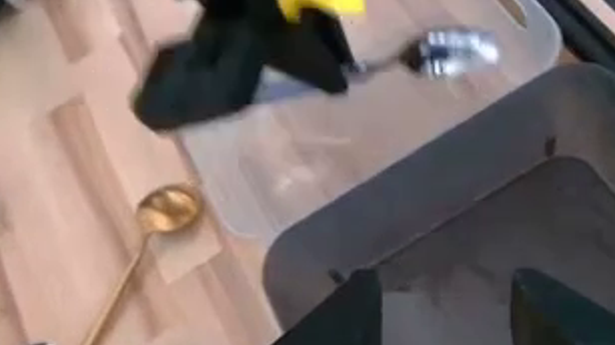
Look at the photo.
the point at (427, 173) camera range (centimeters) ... 33.0
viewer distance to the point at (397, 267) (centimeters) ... 37.3
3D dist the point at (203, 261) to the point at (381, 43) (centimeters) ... 18.5
